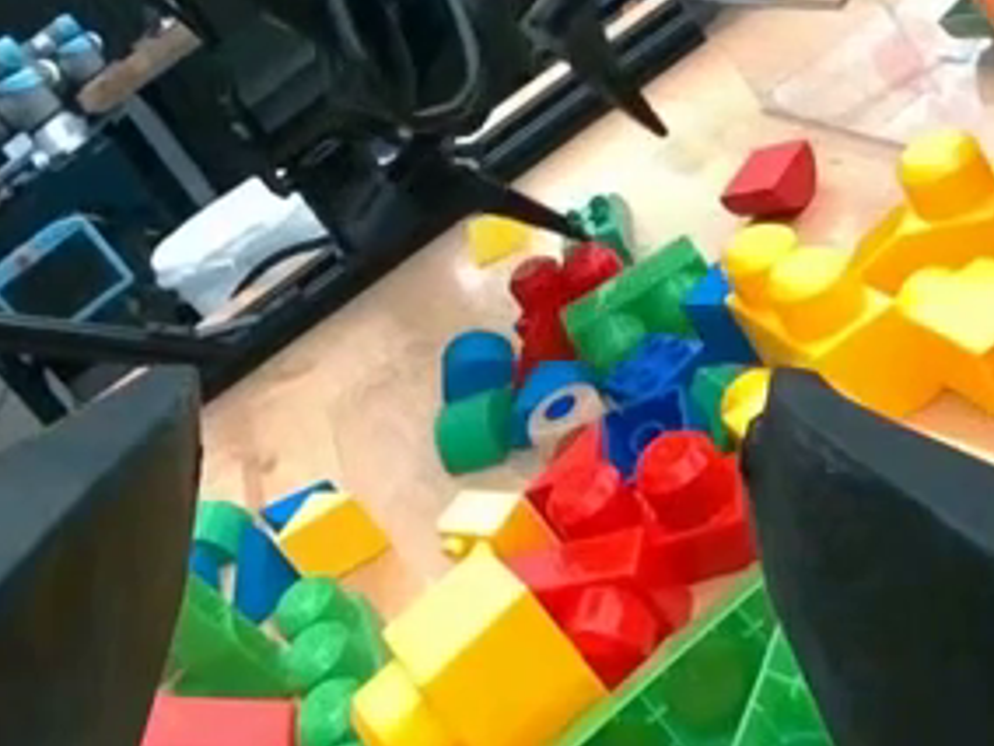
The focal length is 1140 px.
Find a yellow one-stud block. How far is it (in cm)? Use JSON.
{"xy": [477, 642], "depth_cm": 28.9}
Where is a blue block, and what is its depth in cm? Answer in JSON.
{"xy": [708, 313], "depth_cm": 42.7}
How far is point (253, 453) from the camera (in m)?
0.653
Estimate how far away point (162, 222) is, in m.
3.003
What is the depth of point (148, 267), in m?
2.823
